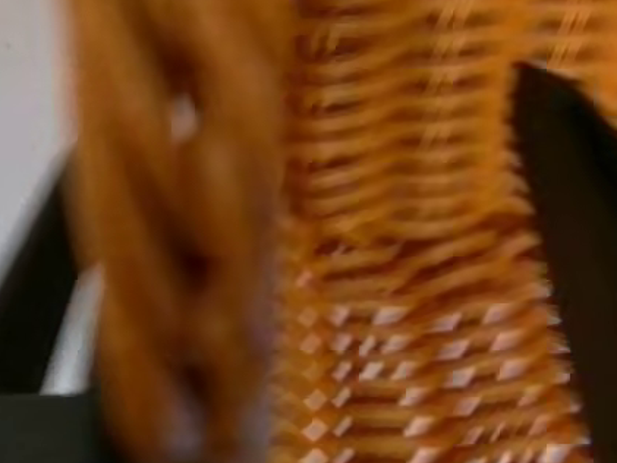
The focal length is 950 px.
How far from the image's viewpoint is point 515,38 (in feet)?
0.541

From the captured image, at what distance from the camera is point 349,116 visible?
6.50 inches

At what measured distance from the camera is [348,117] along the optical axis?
16.5cm

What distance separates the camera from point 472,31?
6.35 inches

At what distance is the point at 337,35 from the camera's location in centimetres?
15.5

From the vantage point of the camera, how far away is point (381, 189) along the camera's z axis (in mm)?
176
